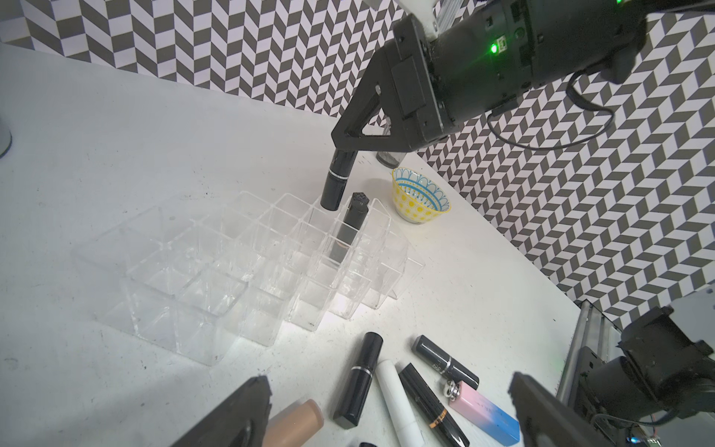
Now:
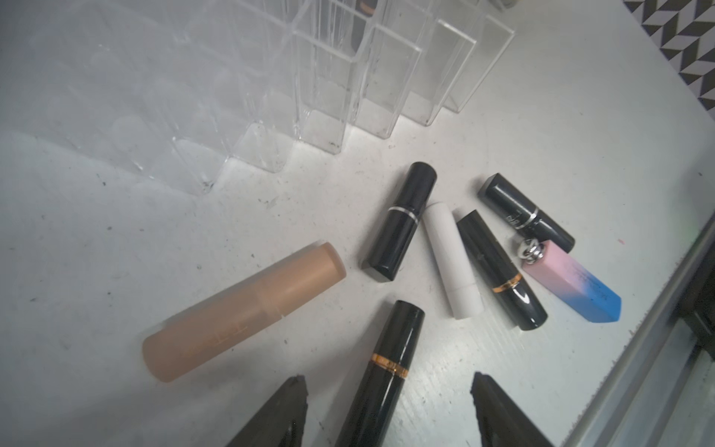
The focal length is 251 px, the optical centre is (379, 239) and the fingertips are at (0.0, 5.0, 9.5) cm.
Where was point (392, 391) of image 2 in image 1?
out of view
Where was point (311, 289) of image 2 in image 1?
[298, 440]
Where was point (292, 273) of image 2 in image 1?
[286, 427]
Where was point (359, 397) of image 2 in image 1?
out of view
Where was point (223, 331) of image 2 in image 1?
out of view
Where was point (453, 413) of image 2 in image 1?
out of view
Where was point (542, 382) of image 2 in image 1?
out of view
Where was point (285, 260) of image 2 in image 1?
[277, 417]
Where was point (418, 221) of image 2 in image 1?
[372, 375]
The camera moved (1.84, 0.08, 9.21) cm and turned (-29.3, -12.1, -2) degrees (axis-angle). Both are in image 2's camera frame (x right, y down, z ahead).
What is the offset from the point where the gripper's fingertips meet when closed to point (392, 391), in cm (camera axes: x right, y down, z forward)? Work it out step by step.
In image 1: out of view, so can't triangulate
Estimated depth ~ 12.0 cm
Right of the camera ~ 0.6 cm
Down from the camera ~ 6.7 cm
From the fingertips = (right, down, depth) - fingertips = (0.6, 6.7, 12.0) - (0.0, 5.0, 9.5) = (0.6, 1.7, 2.5) cm
Between the fingers? no
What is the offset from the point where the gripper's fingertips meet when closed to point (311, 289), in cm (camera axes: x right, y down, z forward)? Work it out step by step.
In image 1: (298, 440)
Lens distortion: small
Without the rotation = (298, 440) rotated by (29.3, 12.1, 2) degrees = (362, 275)
Disparity in x = 362 - 311 = 51 px
Pixels from centre = 362 - 379 = -17 px
Depth = (focal length * move right - pixels from centre * move ahead) / disparity = (251 * 1.84 - (-17) * 9.21) / 51 = (461.84 - (-156.57)) / 51 = 618.41 / 51 = 12.1 cm
Right of the camera = (x - centre x) * depth / focal length = (311 - 379) * 12.1 / 251 = -3.3 cm
Down from the camera = (y - centre y) * depth / focal length = (289 - 239) * 12.1 / 251 = 2.4 cm
From the fingertips = (right, down, depth) - fingertips = (-3.3, 2.4, 12.1) - (0.0, 5.0, 9.5) = (-3.3, -2.6, 2.6) cm
Between the fingers? no
